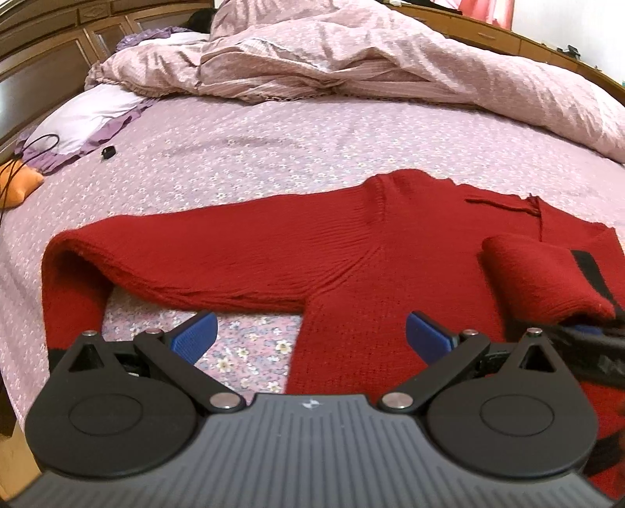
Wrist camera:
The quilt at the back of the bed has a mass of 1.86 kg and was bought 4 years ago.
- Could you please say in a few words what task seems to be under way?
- folding a garment
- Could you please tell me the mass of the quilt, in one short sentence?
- The quilt has a mass of 1.86 kg.
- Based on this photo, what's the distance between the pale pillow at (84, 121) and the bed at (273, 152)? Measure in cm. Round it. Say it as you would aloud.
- fifty-five centimetres
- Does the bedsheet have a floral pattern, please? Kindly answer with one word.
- Yes
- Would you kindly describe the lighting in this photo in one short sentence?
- The scene is brightly and fairly evenly lit.
